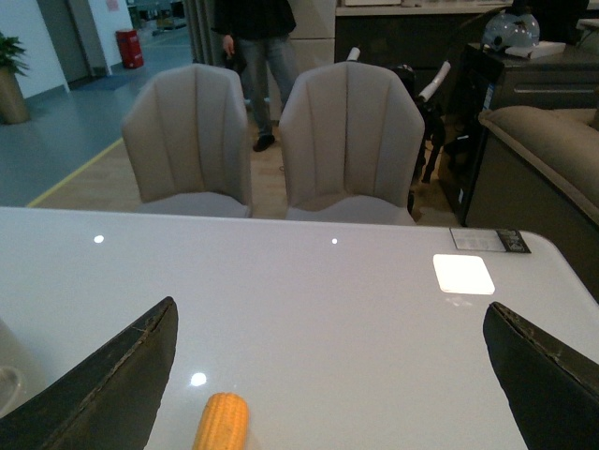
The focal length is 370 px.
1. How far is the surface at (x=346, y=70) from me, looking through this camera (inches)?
43.0 in
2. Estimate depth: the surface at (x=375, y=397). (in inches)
18.1 in
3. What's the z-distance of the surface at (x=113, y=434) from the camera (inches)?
2.8 in
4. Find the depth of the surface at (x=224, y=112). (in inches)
44.7 in
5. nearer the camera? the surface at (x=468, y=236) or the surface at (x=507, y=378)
the surface at (x=507, y=378)
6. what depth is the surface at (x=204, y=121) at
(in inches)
45.9 in
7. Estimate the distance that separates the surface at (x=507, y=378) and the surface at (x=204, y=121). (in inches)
46.9 in
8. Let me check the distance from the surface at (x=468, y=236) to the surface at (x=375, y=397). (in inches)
16.3 in
